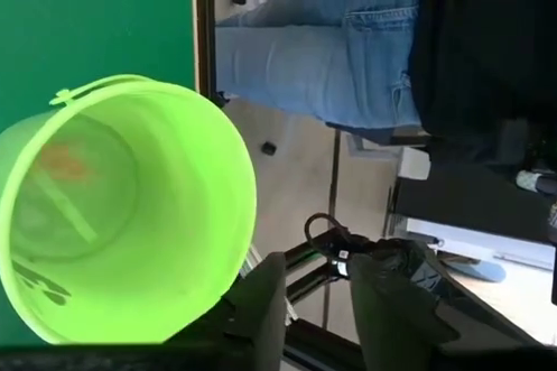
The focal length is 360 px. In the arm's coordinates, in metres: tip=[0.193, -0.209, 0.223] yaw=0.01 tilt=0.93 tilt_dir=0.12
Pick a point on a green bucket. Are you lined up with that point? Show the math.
Green bucket: pixel (115, 183)
Spot straight below the gripper: (31, 183)
Error right in the picture ≈ 0.057 m
Error up in the picture ≈ -0.009 m
Picture right, in the arm's axes = (cos(yaw), sin(yaw)) = (cos(0.01), sin(0.01)) = (1.000, 0.010)
Picture up, in the arm's axes = (-sin(yaw), cos(yaw)) = (-0.010, 1.000)
Move = error right · picture right + error up · picture up = 0.057 · (1.000, 0.010) + (-0.009) · (-0.010, 1.000) = (0.057, -0.008) m
Goal = tip + move = (0.193, -0.209) + (0.057, -0.008) = (0.250, -0.217) m
Length of the move = √(0.057² + (-0.008)²) = 0.058 m
Lined up (within 0.02 m)? 0.058 ≥ 0.02, so no
